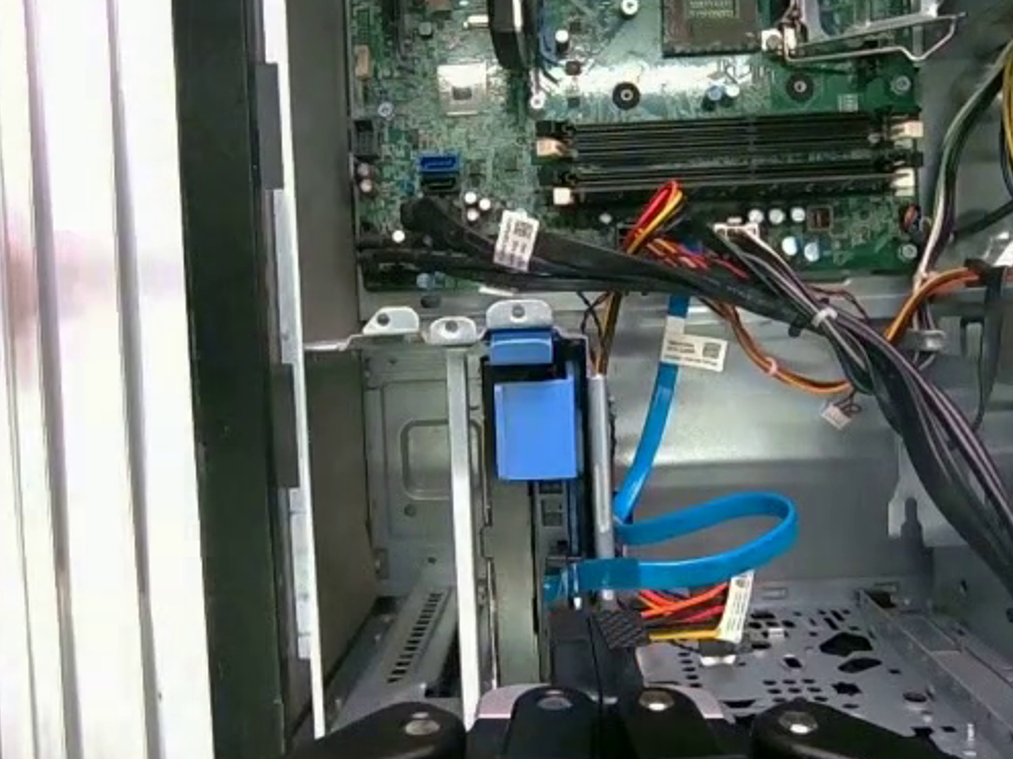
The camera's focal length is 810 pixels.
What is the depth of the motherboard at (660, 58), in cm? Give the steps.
Actual span ≈ 24.3 cm
Edges: (352, 58), (918, 58)
Span in the image = 918 - 352 = 566 px
Distance = focal length * actual span / span in the image = 810 * 24.3 / 566 = 34.8 cm
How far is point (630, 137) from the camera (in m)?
0.345
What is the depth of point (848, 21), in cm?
34.5
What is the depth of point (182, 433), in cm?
37.9
